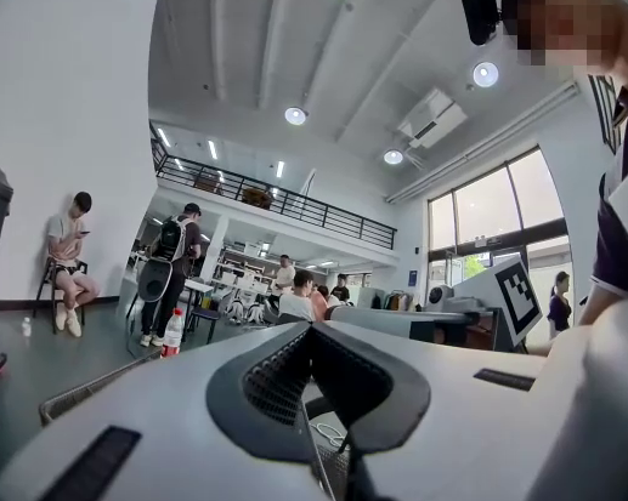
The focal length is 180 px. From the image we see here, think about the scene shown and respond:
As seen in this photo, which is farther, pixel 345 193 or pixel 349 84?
pixel 345 193

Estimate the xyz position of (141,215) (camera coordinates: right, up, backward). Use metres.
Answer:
(-2.636, 0.488, -2.127)

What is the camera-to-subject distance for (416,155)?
14.712 feet

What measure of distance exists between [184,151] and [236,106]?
345.9 centimetres

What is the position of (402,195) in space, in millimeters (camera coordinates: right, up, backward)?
(2912, 1747, -5521)

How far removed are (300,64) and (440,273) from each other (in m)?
6.499

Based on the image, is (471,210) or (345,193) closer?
(471,210)

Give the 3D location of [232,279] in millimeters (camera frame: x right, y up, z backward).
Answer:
(-1894, -705, -4065)

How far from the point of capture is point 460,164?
348.5 centimetres

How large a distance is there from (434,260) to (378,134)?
3.958 meters

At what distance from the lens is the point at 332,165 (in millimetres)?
5669

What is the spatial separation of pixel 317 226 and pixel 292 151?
8.783ft

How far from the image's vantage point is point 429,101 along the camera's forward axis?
2727mm

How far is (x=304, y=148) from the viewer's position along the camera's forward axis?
5.385m

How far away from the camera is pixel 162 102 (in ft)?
12.587

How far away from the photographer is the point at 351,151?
18.397 feet

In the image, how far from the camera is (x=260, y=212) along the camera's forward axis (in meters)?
4.467

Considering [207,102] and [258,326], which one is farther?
[207,102]

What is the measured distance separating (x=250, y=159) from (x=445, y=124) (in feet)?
21.127

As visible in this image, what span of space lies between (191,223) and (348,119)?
5.136 metres

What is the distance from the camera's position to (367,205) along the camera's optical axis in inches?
236.03
